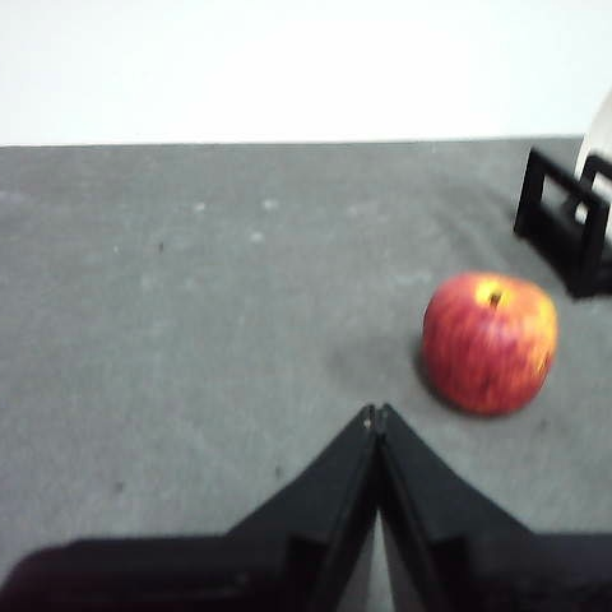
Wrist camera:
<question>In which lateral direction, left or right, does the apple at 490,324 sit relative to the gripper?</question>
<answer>Confirmed: right.</answer>
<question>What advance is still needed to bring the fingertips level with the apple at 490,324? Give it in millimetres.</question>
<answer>Approx. 169 mm.</answer>
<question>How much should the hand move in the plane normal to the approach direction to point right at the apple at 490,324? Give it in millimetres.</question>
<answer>Move 57 mm right and 41 mm down.</answer>
